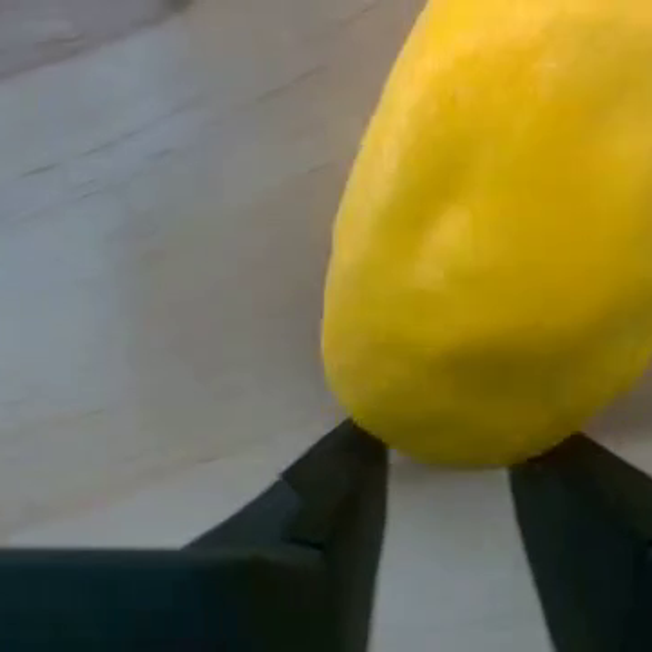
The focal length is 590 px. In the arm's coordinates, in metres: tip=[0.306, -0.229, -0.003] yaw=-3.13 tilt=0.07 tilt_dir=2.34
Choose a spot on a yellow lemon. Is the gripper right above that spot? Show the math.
Yellow lemon: at (555, 174)
Going straight down, the gripper lands at: (448, 407)
Error right in the image ≈ 0.007 m
Error up in the image ≈ 0.050 m
Image right, in the arm's axes = (cos(yaw), sin(yaw)) = (cos(-3.13), sin(-3.13)) = (-1.000, -0.012)
Image up, in the arm's axes = (-sin(yaw), cos(yaw)) = (0.012, -1.000)
Move = error right × image right + error up × image up = 0.007 × (-1.000, -0.012) + 0.050 × (0.012, -1.000) = (-0.006, -0.050) m
New position = tip + move = (0.306, -0.229) + (-0.006, -0.050) = (0.300, -0.279) m
Length of the move = √((-0.006)² + (-0.050)²) = 0.050 m
Lined up (within 0.02 m)? 0.050 ≥ 0.02, so no
